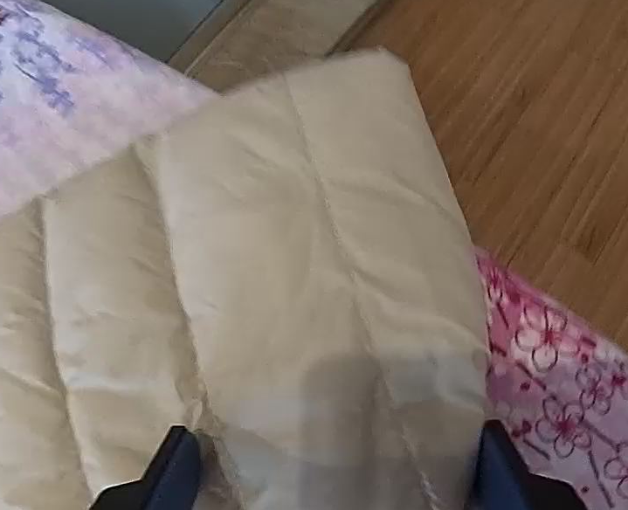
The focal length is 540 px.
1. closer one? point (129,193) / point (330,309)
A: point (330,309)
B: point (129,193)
A
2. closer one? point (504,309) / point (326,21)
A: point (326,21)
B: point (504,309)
B
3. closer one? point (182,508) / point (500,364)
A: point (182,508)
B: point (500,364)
A
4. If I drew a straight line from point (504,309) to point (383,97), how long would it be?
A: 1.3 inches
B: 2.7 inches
B
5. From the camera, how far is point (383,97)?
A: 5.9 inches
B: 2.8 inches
A
